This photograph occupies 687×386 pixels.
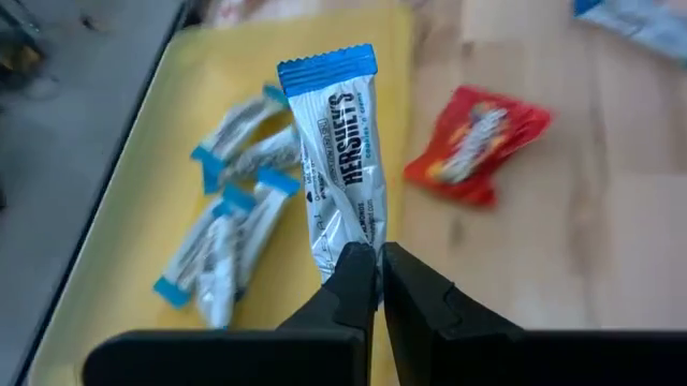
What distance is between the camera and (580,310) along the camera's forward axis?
0.599 feet

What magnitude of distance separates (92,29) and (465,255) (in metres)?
2.81

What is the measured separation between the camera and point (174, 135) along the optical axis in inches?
11.15

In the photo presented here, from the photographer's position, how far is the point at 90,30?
7.172 ft

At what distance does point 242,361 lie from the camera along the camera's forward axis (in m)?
0.04

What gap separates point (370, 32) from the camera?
30.1 centimetres

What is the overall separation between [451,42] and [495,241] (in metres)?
0.16

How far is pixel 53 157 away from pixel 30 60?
0.96m

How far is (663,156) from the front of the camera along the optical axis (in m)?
0.20

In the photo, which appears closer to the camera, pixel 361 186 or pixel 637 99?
pixel 361 186

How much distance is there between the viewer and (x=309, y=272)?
0.23 m

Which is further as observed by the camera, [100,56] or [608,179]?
[100,56]

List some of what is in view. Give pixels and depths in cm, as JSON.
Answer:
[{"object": "blue-and-white bar", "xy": [338, 150], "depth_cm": 11.1}]

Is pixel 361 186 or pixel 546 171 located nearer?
pixel 361 186

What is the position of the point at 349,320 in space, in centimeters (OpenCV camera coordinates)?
(0.1, 2.2, 6.1)

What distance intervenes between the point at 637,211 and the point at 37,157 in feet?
8.12

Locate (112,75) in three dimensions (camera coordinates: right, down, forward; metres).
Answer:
(-1.317, -0.680, 1.934)

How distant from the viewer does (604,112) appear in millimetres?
219
